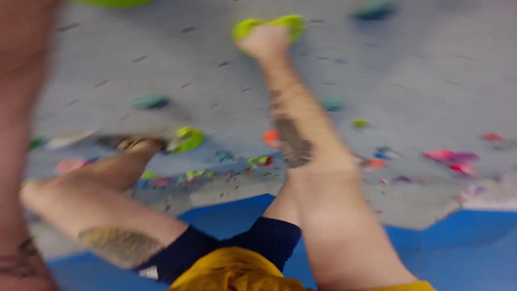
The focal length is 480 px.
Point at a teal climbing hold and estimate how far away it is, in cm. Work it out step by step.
Position in the image: (150, 102)
Edges: (130, 104), (169, 100)
Span in the image = √((169 - 130)² + (104 - 100)²) = 39 px
Real span ≈ 17.8 cm
Distance from the camera = focal length · real span / span in the image = 480 · 17.8 / 39 = 219.1 cm
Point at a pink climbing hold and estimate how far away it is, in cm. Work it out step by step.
Position in the image: (439, 154)
Edges: (422, 154), (454, 155)
Span in the image = √((454 - 422)² + (155 - 154)²) = 32 px
Real span ≈ 18.8 cm
Distance from the camera = focal length · real span / span in the image = 480 · 18.8 / 32 = 282.0 cm
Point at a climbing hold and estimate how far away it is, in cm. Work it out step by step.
Position in the image: (281, 21)
Edges: (233, 29), (304, 24)
Span in the image = √((304 - 233)² + (29 - 24)²) = 71 px
Real span ≈ 27.2 cm
Distance from the camera = focal length · real span / span in the image = 480 · 27.2 / 71 = 183.9 cm
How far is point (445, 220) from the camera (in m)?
3.478
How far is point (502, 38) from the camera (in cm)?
177.5
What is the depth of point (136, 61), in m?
1.892
